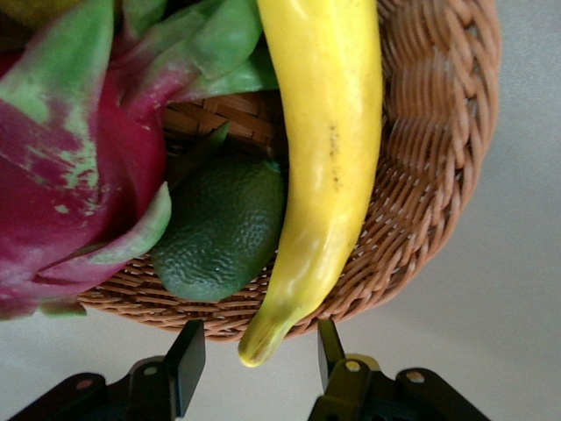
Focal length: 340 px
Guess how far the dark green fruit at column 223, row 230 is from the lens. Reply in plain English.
About 160 mm.
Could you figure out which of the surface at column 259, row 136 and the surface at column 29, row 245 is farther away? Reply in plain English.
Looks like the surface at column 259, row 136.
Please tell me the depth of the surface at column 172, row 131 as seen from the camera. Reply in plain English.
Looks like 198 mm.
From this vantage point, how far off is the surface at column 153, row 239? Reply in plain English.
It's about 146 mm away.
